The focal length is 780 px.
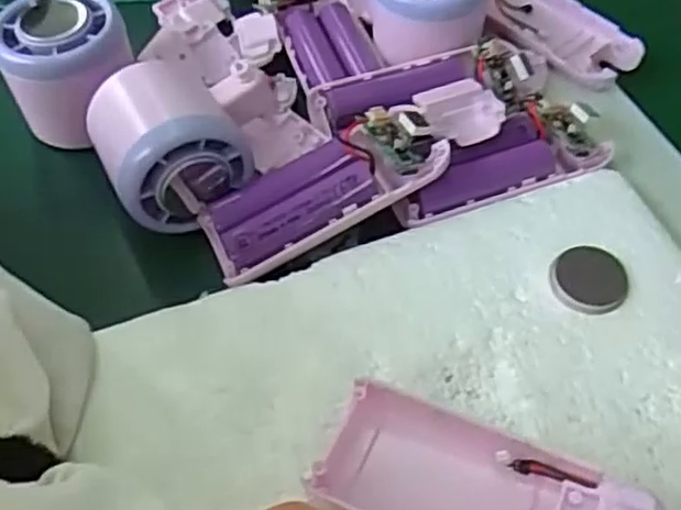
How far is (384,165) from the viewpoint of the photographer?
31.8cm

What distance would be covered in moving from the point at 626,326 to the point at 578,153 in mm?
90

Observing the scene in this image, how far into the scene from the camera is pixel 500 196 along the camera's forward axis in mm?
336

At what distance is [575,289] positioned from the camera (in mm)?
303

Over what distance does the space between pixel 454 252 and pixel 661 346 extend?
88 mm

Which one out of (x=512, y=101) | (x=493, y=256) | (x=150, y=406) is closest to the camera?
(x=150, y=406)

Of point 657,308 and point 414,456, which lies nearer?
point 414,456

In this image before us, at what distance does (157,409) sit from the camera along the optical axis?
0.286m

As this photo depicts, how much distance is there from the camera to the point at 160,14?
0.431 m

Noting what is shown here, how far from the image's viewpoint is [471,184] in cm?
33.6

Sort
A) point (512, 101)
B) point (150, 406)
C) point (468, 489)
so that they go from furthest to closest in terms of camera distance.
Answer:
point (512, 101) → point (150, 406) → point (468, 489)

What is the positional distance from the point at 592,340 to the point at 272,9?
0.781 ft

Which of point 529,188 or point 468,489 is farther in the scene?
point 529,188

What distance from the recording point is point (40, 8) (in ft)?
1.152

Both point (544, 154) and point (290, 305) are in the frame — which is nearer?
point (290, 305)

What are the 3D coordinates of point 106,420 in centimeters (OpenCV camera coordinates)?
(-8.2, 5.8, 28.3)

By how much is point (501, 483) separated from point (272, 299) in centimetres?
11.5

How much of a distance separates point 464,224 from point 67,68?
0.181 metres

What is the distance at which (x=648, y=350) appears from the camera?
0.288m

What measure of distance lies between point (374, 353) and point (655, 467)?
0.105 m

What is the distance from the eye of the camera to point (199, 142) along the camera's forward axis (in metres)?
0.311

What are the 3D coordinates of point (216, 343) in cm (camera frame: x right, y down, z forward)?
(-4.7, 3.3, 30.2)

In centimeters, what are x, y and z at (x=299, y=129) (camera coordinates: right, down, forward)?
(-1.9, -5.9, 36.2)
